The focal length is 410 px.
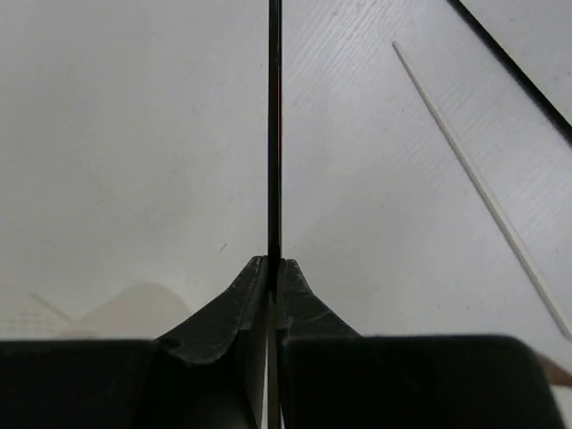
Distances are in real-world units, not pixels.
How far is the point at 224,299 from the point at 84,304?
0.258 metres

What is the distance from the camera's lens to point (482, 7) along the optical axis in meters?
0.240

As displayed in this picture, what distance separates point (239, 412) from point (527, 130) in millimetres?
253

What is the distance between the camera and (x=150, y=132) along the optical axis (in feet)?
0.918

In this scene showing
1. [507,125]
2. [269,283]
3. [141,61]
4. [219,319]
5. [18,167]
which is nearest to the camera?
[219,319]

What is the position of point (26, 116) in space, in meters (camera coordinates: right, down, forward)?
(-0.183, -0.069, 0.289)

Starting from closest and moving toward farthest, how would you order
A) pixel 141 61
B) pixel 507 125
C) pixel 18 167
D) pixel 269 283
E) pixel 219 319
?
1. pixel 219 319
2. pixel 269 283
3. pixel 507 125
4. pixel 141 61
5. pixel 18 167

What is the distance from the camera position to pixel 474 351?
1.27 inches

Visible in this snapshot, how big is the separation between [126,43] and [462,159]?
0.230m

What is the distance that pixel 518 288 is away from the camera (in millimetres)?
269

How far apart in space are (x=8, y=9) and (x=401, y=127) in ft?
0.891

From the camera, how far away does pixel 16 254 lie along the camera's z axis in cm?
31.2

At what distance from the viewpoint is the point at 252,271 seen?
126mm

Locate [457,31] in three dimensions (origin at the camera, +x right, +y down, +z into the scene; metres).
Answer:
(0.102, -0.109, 0.244)

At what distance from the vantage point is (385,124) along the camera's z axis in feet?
0.851

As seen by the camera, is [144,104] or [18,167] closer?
[144,104]

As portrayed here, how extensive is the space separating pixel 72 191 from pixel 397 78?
0.236 meters

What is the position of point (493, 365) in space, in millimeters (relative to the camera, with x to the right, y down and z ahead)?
(16, 12, 32)

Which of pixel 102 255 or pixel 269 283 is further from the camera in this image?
pixel 102 255

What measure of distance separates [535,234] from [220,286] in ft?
0.703

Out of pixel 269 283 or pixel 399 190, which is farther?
pixel 399 190

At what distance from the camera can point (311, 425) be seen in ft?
0.095

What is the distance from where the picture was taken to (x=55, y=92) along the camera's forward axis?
283 millimetres
